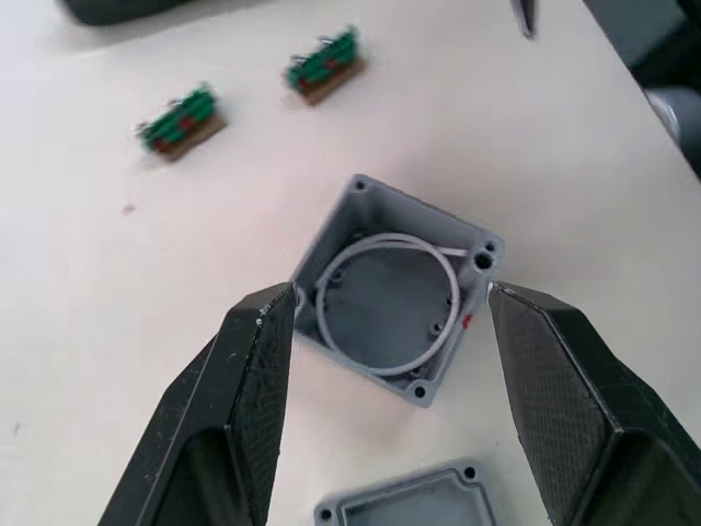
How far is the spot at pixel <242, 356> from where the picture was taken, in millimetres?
It's about 67 millimetres away.

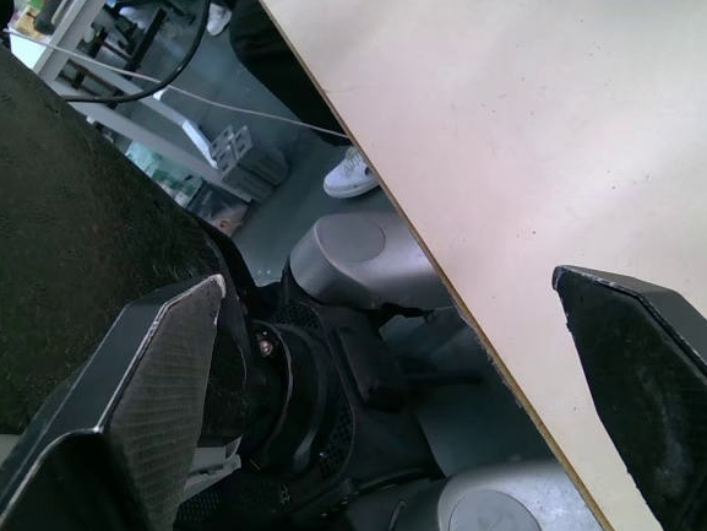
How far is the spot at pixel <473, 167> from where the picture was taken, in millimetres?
It's about 195 millimetres away.

